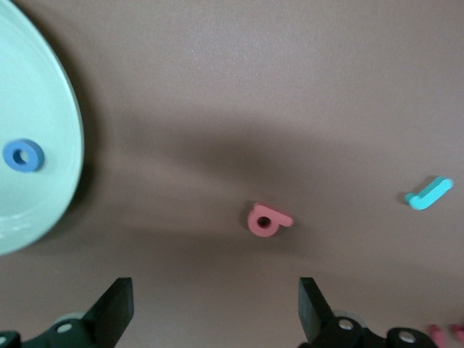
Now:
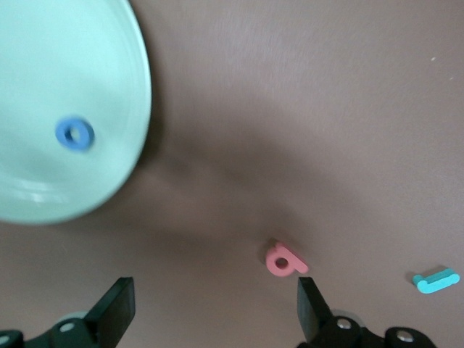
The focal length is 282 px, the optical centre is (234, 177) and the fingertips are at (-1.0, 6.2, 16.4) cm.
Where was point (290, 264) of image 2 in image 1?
[274, 221]
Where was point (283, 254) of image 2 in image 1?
[263, 213]
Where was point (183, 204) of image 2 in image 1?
[149, 195]
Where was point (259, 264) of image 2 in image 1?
[241, 230]
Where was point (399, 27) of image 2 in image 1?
out of view
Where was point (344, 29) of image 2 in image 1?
out of view
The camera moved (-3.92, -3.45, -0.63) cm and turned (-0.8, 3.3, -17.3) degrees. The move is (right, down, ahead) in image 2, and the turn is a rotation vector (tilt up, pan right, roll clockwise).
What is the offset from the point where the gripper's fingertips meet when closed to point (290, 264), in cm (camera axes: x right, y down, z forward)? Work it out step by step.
In image 1: (274, 221)
Lens distortion: small
With the camera's turn undone = (274, 221) rotated by (0.8, -3.3, 17.3) degrees = (244, 224)
Shift in x = 244 - 290 = -46 px
Pixels from centre = 244 - 234 = 10 px
Depth = (focal length * move right - pixels from centre * move ahead) / shift = (282 * (-3.92) - 10 * (-0.63)) / (-46) = (-1105.44 - (-6.3)) / (-46) = -1099.14 / (-46) = 23.9 cm
Right of the camera = (x - centre x) * depth / focal length = (290 - 234) * 23.9 / 282 = 4.7 cm
Down from the camera = (y - centre y) * depth / focal length = (264 - 177) * 23.9 / 282 = 7.4 cm
From the fingertips = (right, down, depth) - fingertips = (4.7, 7.4, 23.9) - (-1.0, 6.2, 16.4) = (5.7, 1.2, 7.5) cm
Is that point where the fingertips would close? no
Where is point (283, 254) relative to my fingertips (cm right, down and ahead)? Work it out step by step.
In image 1: (263, 213)
Lens distortion: small
With the camera's turn undone = (263, 213) rotated by (0.8, -3.3, 17.3) degrees = (236, 213)
Shift in x = 236 - 283 = -47 px
Pixels from centre = 236 - 234 = 2 px
Depth = (focal length * move right - pixels from centre * move ahead) / shift = (282 * (-3.92) - 2 * (-0.63)) / (-47) = (-1105.44 - (-1.26)) / (-47) = -1104.18 / (-47) = 23.5 cm
Right of the camera = (x - centre x) * depth / focal length = (283 - 234) * 23.5 / 282 = 4.1 cm
Down from the camera = (y - centre y) * depth / focal length = (254 - 177) * 23.5 / 282 = 6.4 cm
From the fingertips = (right, down, depth) - fingertips = (4.1, 6.4, 23.5) - (-1.0, 6.2, 16.4) = (5.1, 0.2, 7.1) cm
Is that point where the fingertips would close? no
